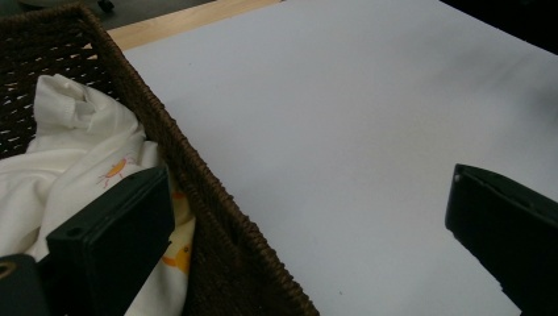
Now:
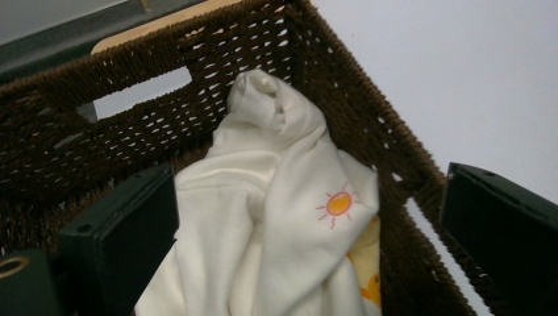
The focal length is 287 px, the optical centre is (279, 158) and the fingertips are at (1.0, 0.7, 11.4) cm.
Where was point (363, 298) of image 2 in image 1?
[167, 265]
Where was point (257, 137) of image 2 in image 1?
[70, 140]
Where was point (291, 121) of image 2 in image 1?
[97, 120]
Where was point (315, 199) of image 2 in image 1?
[99, 171]
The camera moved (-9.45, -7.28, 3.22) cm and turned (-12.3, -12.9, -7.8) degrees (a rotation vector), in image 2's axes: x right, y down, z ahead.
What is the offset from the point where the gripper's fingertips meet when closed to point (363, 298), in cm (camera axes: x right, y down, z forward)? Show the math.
Same point in image 1: (167, 265)
Lens distortion: small
Corrected for the turn = (167, 265) rotated by (12.3, 12.9, 7.8) degrees = (232, 185)
Shift in x = 232 − 363 = -131 px
Pixels from centre = 232 − 279 = -47 px
Depth = (focal length × move right − pixels from centre × move ahead) ÷ shift = (287 × (-9.45) − (-47) × 3.22) ÷ (-131) = (-2712.15 − (-151.34)) ÷ (-131) = -2560.81 ÷ (-131) = 19.5 cm
Right of the camera = (x − centre x) × depth ÷ focal length = (363 − 279) × 19.5 ÷ 287 = 5.7 cm
Down from the camera = (y − centre y) × depth ÷ focal length = (298 − 158) × 19.5 ÷ 287 = 9.5 cm
From the fingertips = (right, down, depth) − fingertips = (5.7, 9.5, 19.5) − (1.0, 0.7, 11.4) = (4.7, 8.8, 8.1) cm
Would closing now pinch that exact spot? no
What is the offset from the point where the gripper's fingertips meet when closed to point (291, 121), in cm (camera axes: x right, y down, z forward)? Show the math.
Same point in image 1: (97, 120)
Lens distortion: small
Corrected for the turn = (97, 120) rotated by (12.3, 12.9, 7.8) degrees = (180, 43)
Shift in x = 180 − 291 = -111 px
Pixels from centre = 180 − 279 = -99 px
Depth = (focal length × move right − pixels from centre × move ahead) ÷ shift = (287 × (-9.45) − (-99) × 3.22) ÷ (-111) = (-2712.15 − (-318.78)) ÷ (-111) = -2393.37 ÷ (-111) = 21.6 cm
Right of the camera = (x − centre x) × depth ÷ focal length = (291 − 279) × 21.6 ÷ 287 = 0.9 cm
Down from the camera = (y − centre y) × depth ÷ focal length = (121 − 158) × 21.6 ÷ 287 = -2.8 cm
From the fingertips = (right, down, depth) − fingertips = (0.9, -2.8, 21.6) − (1.0, 0.7, 11.4) = (-0.1, -3.5, 10.2) cm
Would closing now pinch that exact spot? no
